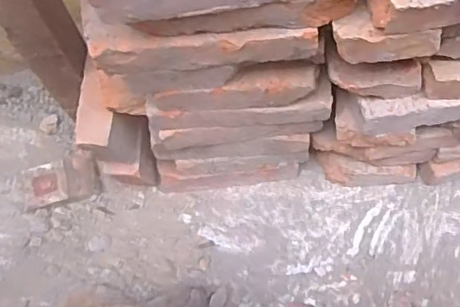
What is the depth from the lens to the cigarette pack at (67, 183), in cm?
73.9
